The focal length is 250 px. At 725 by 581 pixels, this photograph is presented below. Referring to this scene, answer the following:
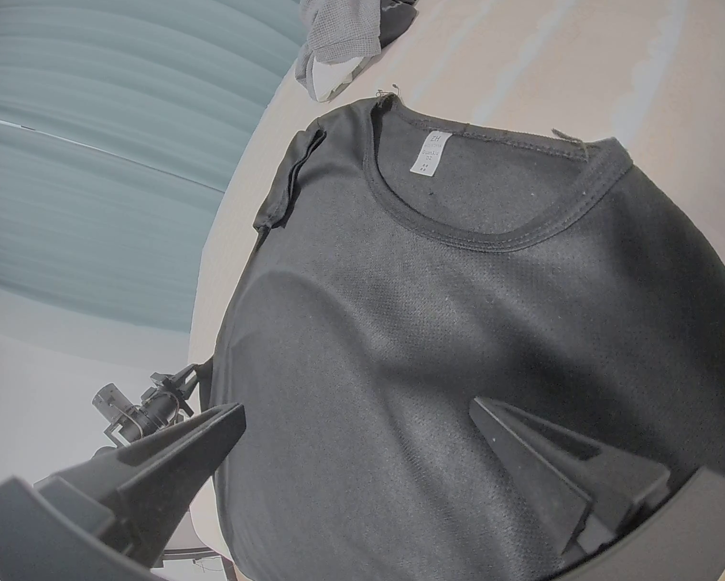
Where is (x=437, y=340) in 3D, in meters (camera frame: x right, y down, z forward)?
(0.036, 0.025, 0.118)

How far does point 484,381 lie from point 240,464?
0.331 meters

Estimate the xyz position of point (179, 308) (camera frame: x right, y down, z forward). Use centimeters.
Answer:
(-179.7, 18.9, 208.9)

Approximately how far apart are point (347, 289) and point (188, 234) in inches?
76.11

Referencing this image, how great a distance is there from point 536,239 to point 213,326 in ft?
2.244

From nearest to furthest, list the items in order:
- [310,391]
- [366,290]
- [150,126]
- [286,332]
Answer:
[366,290] → [310,391] → [286,332] → [150,126]

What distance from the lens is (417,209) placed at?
0.146 metres

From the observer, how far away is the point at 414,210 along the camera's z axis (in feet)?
0.481

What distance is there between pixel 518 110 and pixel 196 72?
160.8 cm

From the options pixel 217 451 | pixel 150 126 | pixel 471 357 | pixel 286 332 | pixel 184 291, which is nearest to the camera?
pixel 217 451

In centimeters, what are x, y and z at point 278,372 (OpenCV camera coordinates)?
(-8.1, 8.0, 22.8)

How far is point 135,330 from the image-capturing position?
72.99 inches

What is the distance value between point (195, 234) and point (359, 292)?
6.335 feet

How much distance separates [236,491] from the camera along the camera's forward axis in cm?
26.7

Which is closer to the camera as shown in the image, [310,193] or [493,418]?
[493,418]

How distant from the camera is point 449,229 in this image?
0.127m

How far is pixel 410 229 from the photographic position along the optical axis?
145 millimetres

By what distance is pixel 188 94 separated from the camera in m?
0.928

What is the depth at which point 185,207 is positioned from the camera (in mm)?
1412

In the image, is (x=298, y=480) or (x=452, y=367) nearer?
(x=452, y=367)

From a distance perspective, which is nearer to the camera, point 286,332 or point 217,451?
point 217,451

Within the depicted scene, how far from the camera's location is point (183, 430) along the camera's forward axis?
0.195 feet

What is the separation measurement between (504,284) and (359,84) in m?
0.291
